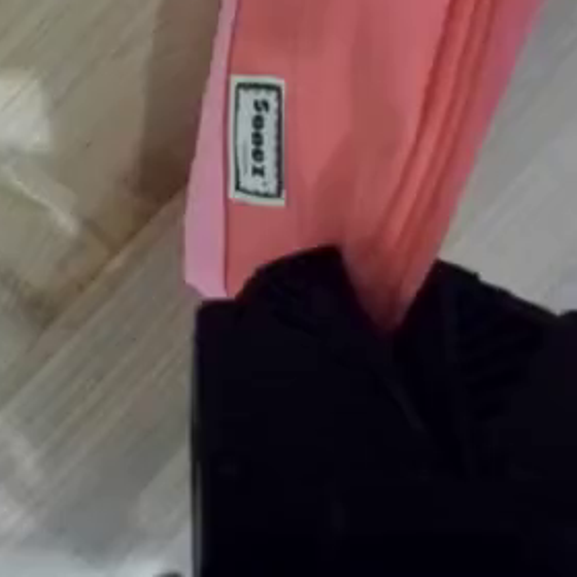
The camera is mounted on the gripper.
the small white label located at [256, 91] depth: 196 mm
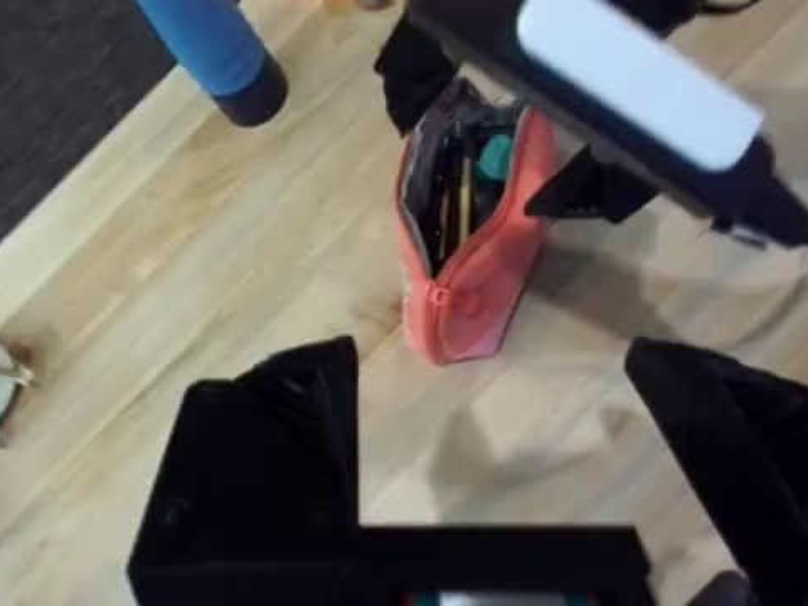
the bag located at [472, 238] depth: 446 mm
